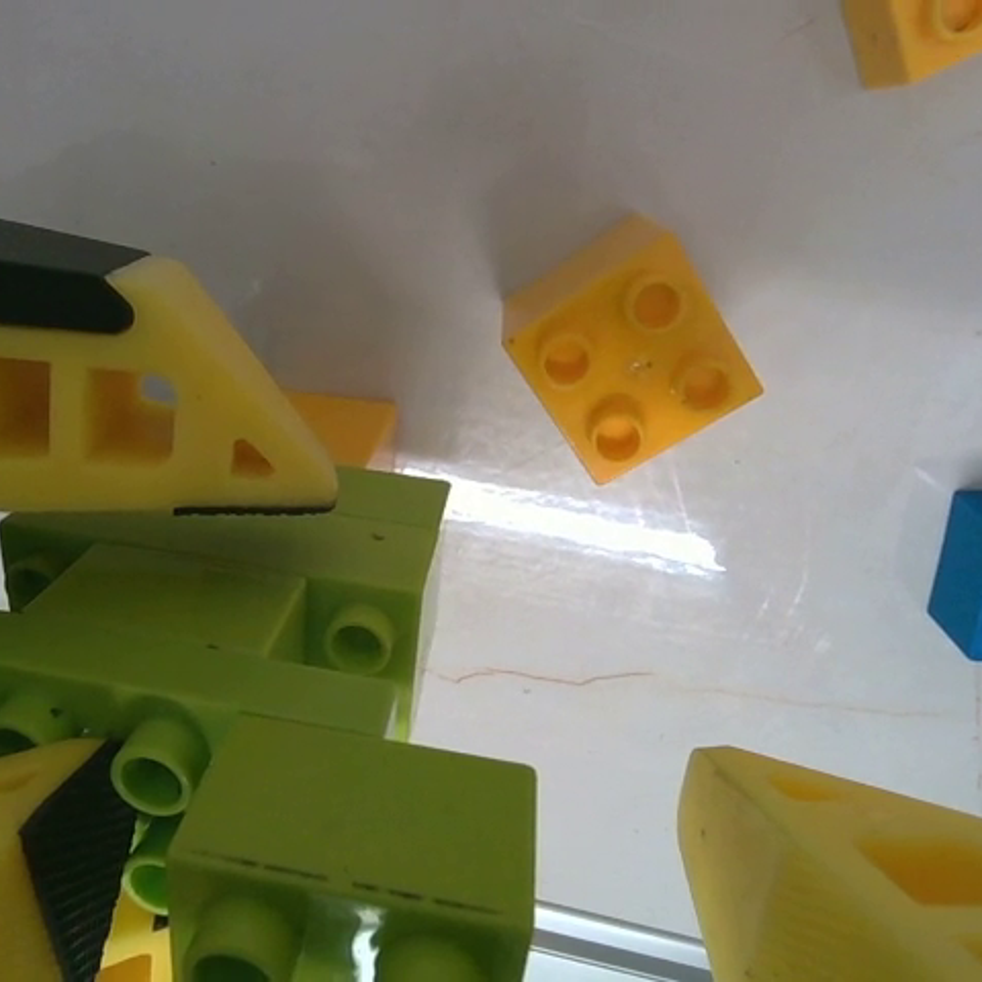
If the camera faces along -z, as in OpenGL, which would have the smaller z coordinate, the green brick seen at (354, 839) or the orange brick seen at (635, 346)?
the orange brick
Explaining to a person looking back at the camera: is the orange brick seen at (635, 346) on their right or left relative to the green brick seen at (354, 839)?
left
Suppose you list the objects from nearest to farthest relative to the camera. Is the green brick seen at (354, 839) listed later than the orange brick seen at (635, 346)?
no
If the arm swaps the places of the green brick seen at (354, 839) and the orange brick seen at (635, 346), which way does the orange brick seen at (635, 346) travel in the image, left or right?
left
